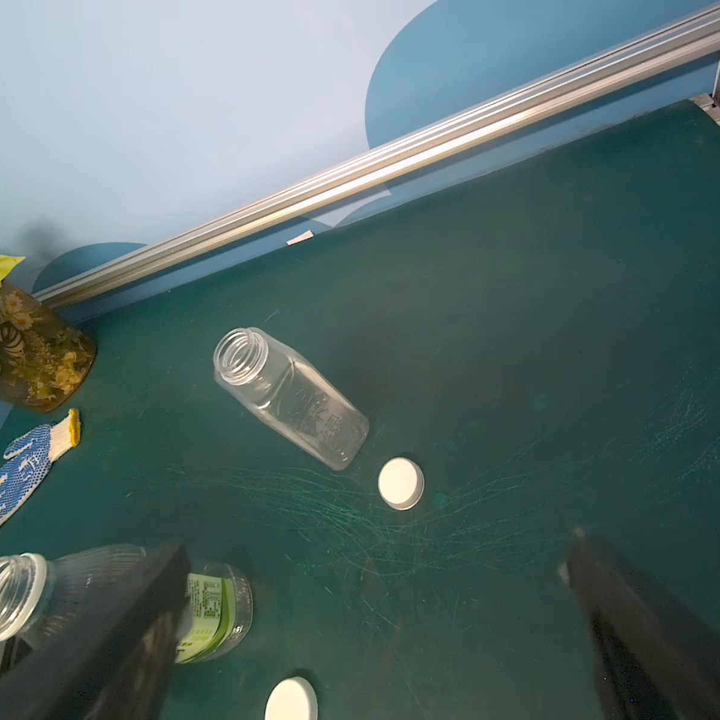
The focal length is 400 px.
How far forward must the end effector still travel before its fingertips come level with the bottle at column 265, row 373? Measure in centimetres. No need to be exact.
Approx. 20 cm.
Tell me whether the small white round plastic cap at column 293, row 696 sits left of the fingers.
yes
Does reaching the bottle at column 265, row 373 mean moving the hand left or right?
Easy: left.
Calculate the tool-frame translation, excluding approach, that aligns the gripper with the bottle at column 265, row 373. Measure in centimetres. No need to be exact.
You'd move 9 cm to the left and 7 cm down.
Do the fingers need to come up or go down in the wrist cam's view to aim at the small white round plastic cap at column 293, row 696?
Down from the camera's view.
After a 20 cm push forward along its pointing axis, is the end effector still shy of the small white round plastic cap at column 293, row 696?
no
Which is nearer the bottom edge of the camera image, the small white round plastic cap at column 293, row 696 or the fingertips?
The small white round plastic cap at column 293, row 696 is nearer the bottom of the camera image than the fingertips.
